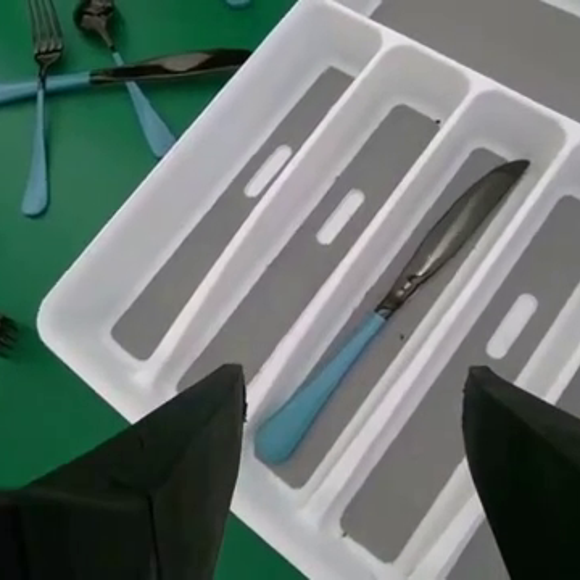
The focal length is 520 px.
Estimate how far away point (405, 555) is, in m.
0.262
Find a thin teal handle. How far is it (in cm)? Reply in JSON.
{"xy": [281, 434], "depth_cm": 28.5}
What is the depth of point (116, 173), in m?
0.355
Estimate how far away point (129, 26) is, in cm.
39.3
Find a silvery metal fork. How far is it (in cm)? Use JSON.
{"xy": [49, 45], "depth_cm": 39.0}
